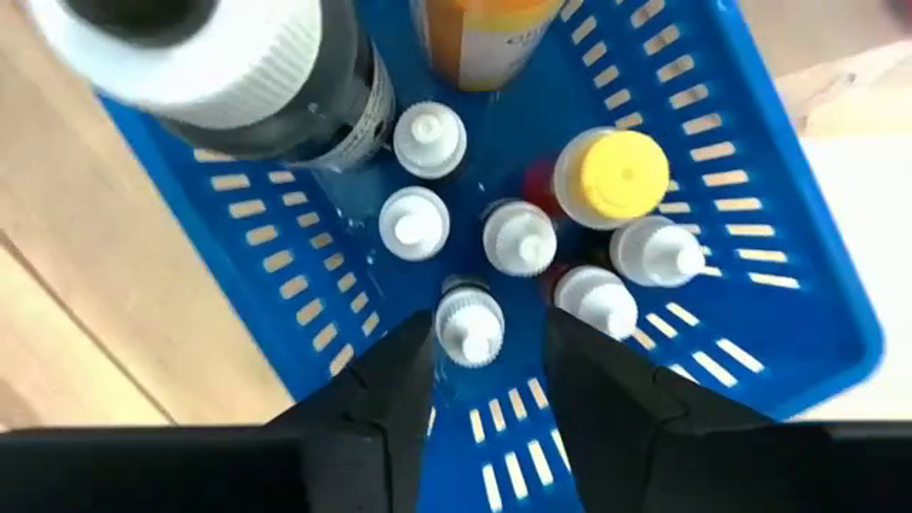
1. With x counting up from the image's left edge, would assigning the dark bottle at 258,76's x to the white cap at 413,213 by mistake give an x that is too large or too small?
Too small.
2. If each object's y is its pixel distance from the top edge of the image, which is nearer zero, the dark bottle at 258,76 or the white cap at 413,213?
The dark bottle.
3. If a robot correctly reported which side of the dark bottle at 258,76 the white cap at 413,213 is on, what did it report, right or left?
Right.
